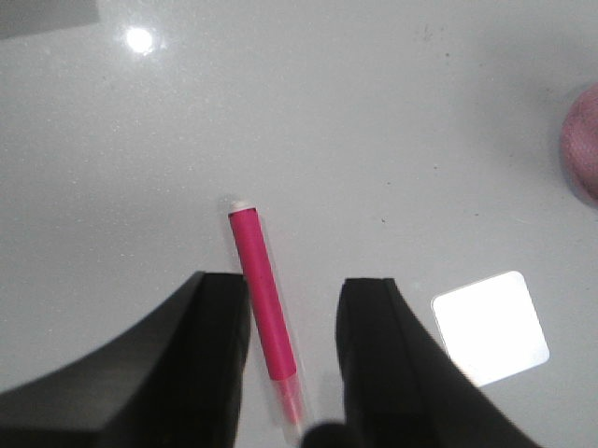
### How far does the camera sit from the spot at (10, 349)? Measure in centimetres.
Approx. 24.7cm

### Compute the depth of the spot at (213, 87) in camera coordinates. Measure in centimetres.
Approx. 26.0cm

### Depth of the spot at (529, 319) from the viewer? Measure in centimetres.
Approx. 26.1cm

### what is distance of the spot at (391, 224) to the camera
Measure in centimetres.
Approx. 26.0cm

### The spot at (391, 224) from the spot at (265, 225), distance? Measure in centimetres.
Approx. 7.2cm

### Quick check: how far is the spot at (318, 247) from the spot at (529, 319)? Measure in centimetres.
Approx. 12.6cm

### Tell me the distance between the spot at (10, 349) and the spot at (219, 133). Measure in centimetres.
Approx. 16.1cm

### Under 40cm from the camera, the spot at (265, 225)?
Yep

